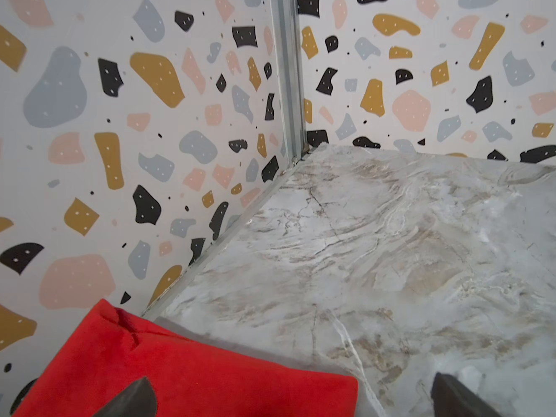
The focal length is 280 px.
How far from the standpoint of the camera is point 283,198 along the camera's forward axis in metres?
0.395

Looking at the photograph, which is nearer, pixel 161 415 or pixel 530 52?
pixel 161 415

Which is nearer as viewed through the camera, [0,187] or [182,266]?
[0,187]

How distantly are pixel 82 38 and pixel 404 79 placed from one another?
1.316 ft

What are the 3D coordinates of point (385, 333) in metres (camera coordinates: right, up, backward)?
(0.085, -0.093, -0.210)

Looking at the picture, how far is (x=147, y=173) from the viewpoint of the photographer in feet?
1.043

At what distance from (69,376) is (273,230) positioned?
217mm

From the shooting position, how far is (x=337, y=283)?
259mm

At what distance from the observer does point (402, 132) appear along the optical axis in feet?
1.546

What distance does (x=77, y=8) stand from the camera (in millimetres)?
250

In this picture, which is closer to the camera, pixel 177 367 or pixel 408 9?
pixel 177 367

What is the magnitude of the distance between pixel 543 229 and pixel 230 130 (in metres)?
0.391

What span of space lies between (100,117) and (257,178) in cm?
25.4

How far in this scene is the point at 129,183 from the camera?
0.302m

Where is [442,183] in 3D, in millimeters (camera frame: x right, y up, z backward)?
(222, 30, -371)

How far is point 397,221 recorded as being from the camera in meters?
0.319

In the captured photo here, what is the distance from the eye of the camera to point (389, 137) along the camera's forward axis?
48.5 cm

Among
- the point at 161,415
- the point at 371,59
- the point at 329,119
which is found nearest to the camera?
the point at 161,415

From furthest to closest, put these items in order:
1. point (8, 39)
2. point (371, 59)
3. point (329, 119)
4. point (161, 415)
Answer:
1. point (329, 119)
2. point (371, 59)
3. point (8, 39)
4. point (161, 415)

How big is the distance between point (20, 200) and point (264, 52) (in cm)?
36.4

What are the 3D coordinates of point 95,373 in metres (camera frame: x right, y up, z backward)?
(-0.134, -0.114, -0.206)

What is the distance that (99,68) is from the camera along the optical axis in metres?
0.269

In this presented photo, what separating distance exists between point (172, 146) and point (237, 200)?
5.39 inches
